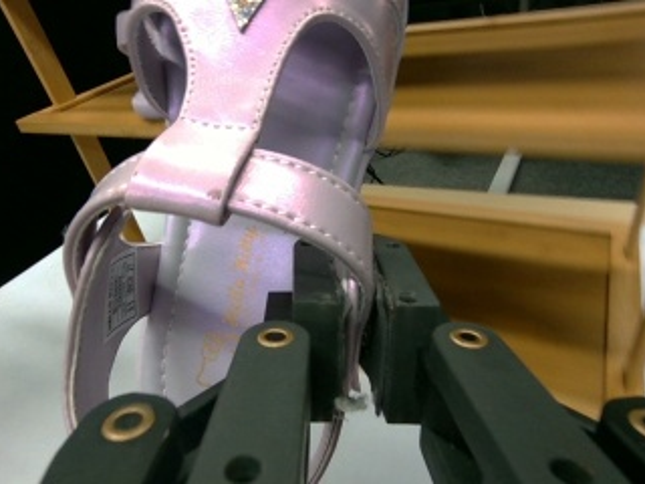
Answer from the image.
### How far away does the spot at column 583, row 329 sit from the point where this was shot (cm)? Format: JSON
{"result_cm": 31.4}

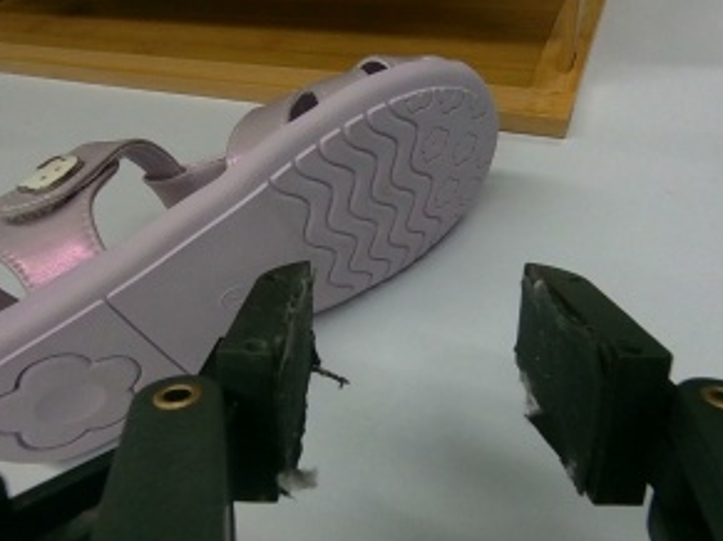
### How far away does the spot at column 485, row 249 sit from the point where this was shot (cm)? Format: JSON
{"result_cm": 19.0}

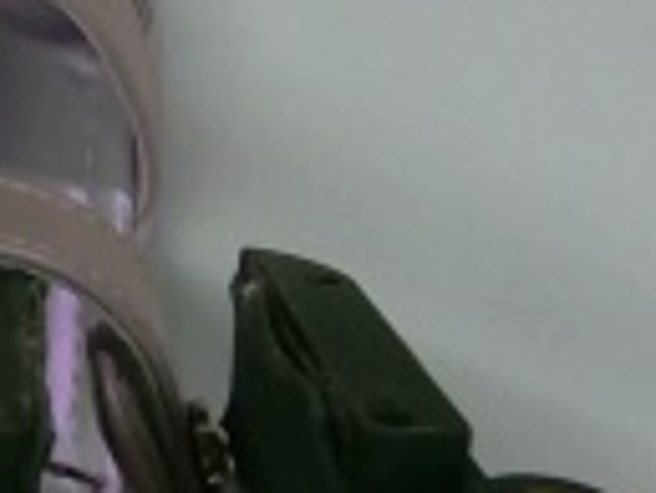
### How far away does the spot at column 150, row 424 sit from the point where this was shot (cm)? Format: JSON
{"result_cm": 11.0}

